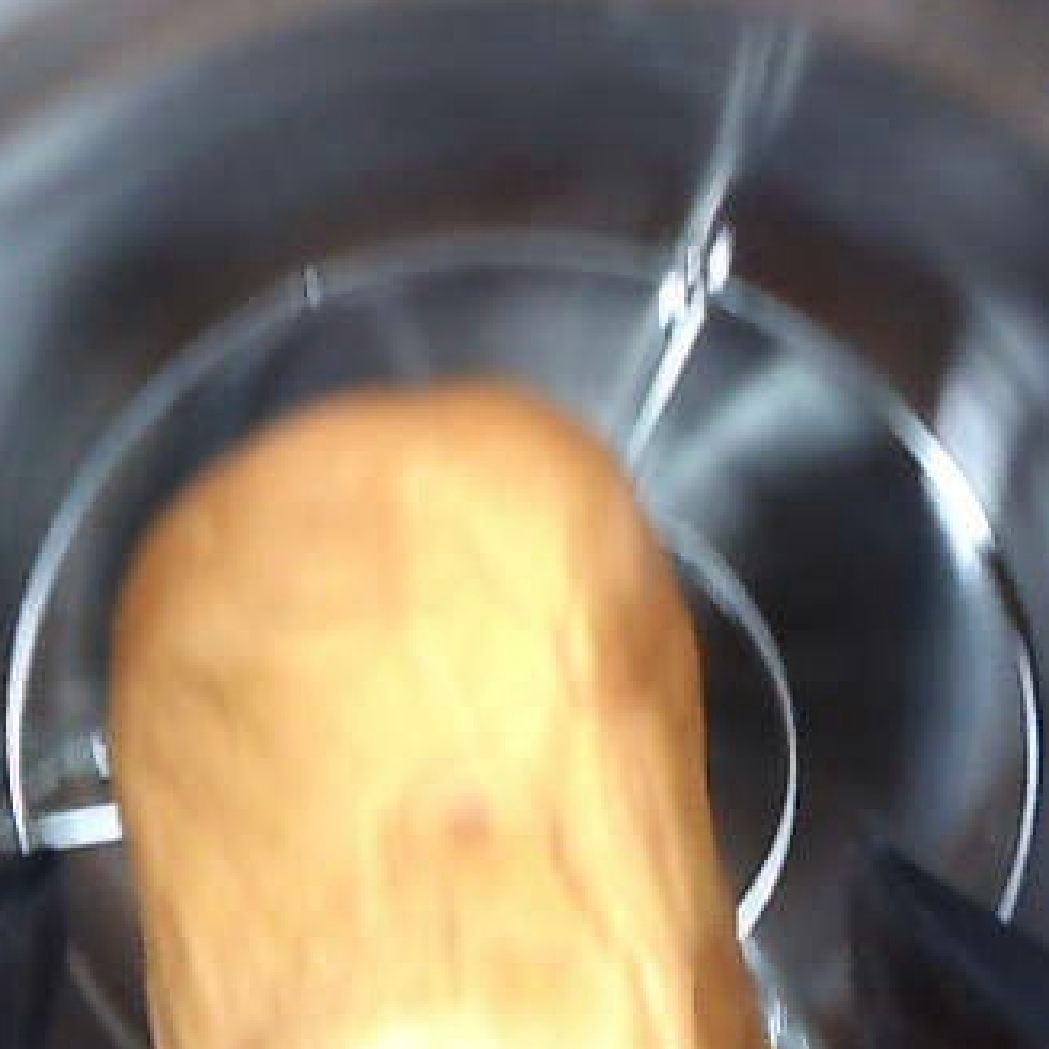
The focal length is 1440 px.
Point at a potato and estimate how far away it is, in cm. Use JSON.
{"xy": [462, 1047], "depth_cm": 10.2}
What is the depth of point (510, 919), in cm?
10.3
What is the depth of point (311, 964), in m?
0.106
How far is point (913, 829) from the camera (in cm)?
18.4
